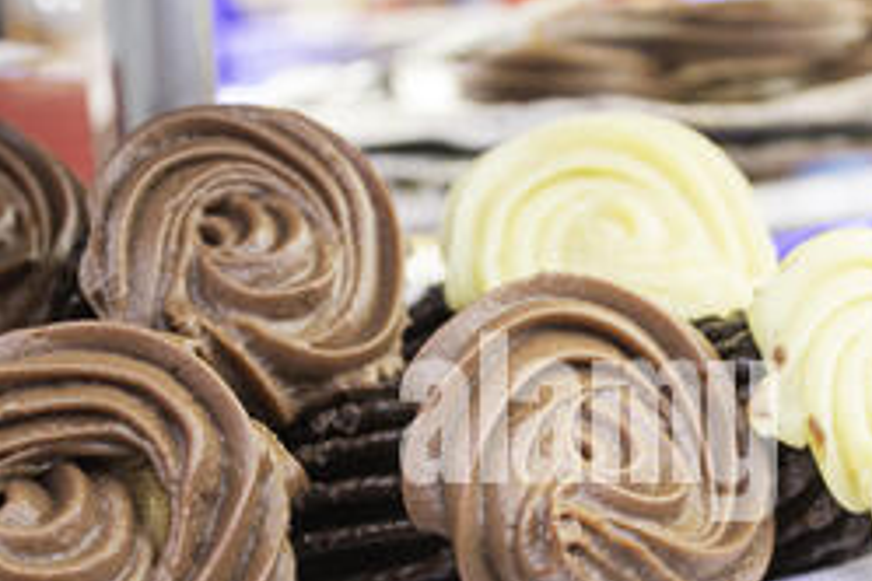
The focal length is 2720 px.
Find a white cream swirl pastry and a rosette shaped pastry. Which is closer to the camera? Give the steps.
White cream swirl pastry: at (611, 215), depth ≈ 55.8 cm
Rosette shaped pastry: at (68, 540), depth ≈ 46.6 cm
Depths: 46.6 < 55.8
Answer: rosette shaped pastry
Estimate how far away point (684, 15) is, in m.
0.81
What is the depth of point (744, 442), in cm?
51.9
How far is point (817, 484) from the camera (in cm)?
53.5
